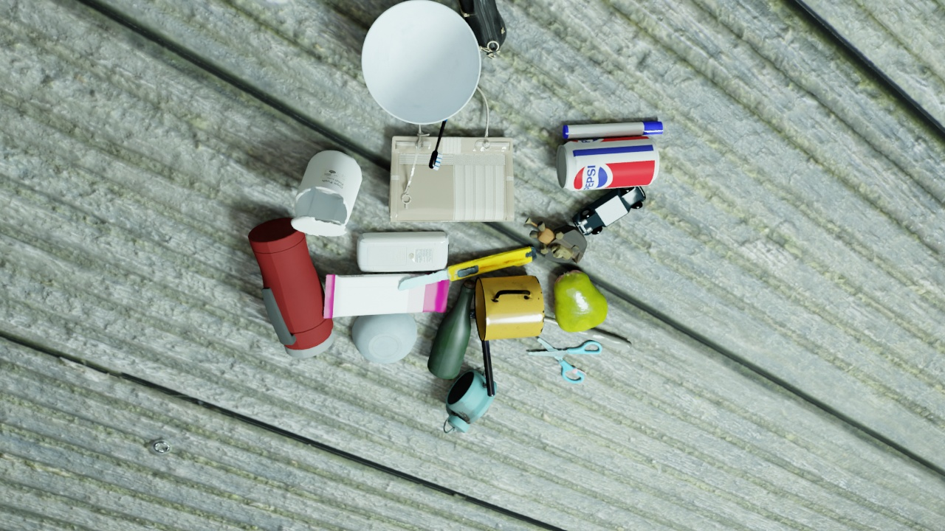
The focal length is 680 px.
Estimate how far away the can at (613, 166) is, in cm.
96.2
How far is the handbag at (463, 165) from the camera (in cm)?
93.9
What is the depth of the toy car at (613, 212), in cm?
102.0
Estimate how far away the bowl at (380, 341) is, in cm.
108.9
